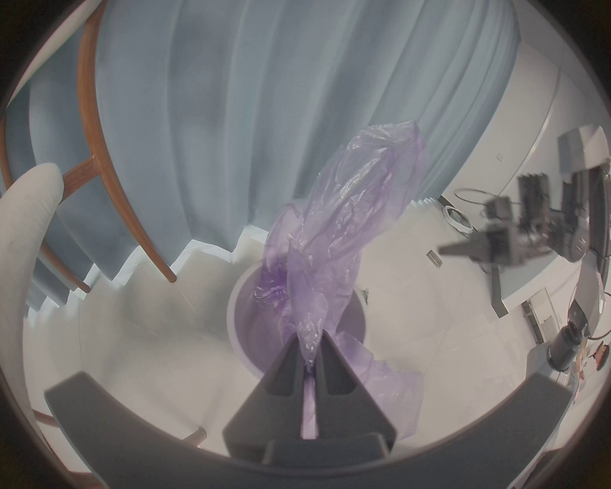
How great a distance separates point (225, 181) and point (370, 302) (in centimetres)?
57.9

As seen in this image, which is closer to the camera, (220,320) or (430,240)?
(220,320)

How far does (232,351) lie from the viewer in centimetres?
34.9

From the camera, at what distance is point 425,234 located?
39.12 inches

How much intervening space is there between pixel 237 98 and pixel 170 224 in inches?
13.25

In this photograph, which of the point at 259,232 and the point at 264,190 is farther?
the point at 259,232

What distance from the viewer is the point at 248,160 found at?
369 millimetres

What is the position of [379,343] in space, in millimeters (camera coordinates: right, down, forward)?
(237, 319, 459)

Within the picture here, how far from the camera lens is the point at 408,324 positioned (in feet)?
1.731

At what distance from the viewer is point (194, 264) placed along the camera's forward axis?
459 millimetres

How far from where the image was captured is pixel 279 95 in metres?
0.263

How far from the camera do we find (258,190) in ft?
1.475

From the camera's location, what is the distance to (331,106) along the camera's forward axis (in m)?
0.368

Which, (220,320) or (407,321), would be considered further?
(407,321)

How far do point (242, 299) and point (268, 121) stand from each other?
0.364 metres

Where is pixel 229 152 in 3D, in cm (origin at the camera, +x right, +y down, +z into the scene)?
(-14.5, -17.6, 27.1)

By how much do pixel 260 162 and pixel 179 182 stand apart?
8.08 inches

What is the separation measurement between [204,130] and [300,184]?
37.7 cm

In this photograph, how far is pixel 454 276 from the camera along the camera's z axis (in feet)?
2.637

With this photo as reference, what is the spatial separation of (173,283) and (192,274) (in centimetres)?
6.3

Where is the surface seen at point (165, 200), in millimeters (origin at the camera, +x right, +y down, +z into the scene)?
(-324, -103, 303)

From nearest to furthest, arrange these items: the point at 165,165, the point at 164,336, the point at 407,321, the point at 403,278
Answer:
1. the point at 165,165
2. the point at 164,336
3. the point at 407,321
4. the point at 403,278

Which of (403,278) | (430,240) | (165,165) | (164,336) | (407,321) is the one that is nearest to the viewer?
(165,165)
